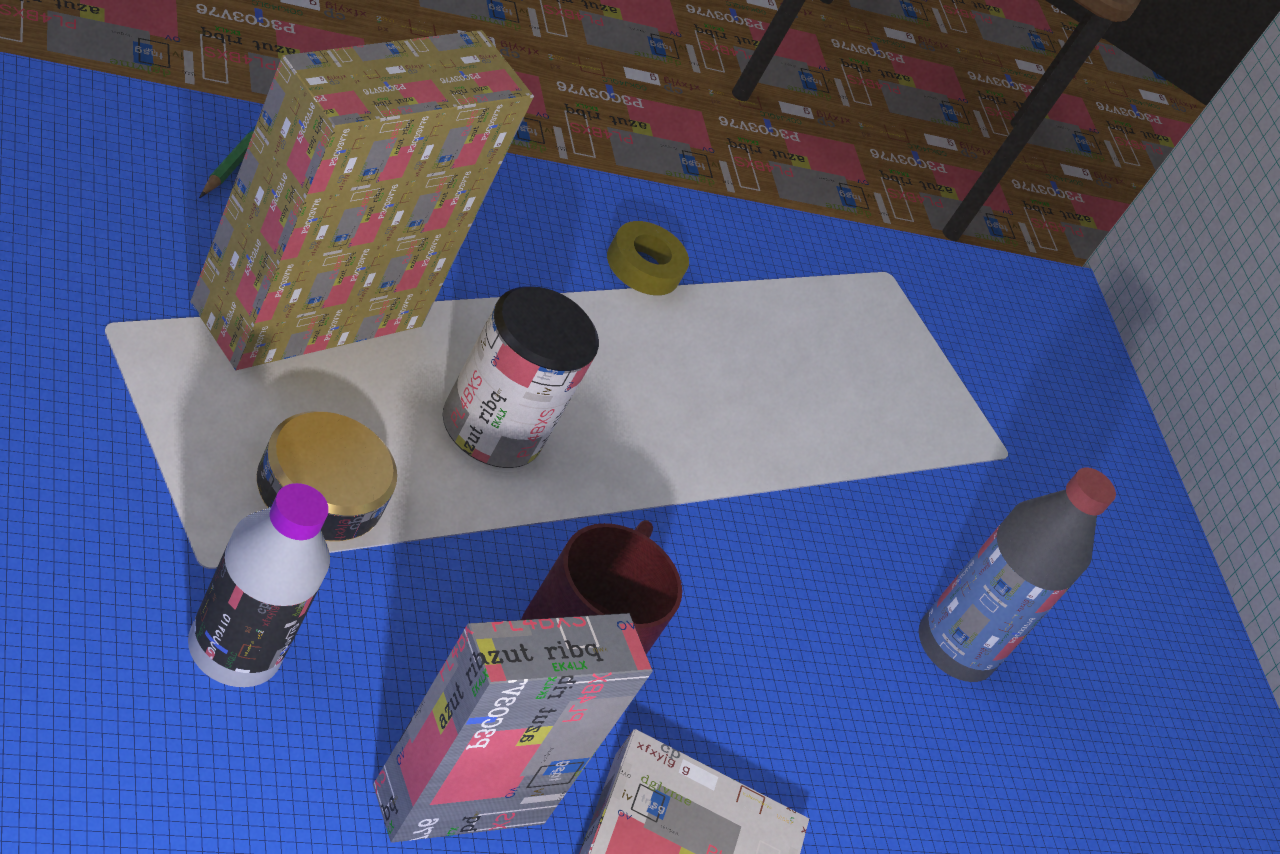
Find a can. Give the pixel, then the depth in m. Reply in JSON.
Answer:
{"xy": [331, 469], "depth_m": 1.339}

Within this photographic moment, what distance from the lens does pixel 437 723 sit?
116.6cm

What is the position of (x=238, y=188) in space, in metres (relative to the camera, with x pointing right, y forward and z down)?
(-0.256, 1.356, -0.152)

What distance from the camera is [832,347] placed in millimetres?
1683

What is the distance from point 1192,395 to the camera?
1.760 metres

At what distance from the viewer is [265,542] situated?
1.178 metres

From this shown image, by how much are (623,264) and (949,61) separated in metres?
2.025

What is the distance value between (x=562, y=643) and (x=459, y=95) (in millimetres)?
378

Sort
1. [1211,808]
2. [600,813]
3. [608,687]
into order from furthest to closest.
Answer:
[1211,808] > [600,813] > [608,687]

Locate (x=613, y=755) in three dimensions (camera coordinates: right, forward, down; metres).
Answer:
(-0.017, 1.329, 0.205)

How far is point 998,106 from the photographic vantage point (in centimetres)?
348.8

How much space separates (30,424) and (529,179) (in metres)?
0.498

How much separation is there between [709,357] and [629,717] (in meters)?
0.358

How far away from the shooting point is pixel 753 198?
3.047 metres

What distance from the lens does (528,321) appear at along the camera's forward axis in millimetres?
1390

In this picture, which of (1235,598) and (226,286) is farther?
(1235,598)

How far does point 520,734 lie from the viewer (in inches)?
46.03

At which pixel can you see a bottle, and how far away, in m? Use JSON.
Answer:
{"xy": [1015, 578], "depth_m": 1.426}

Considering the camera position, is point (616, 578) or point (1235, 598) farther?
point (1235, 598)
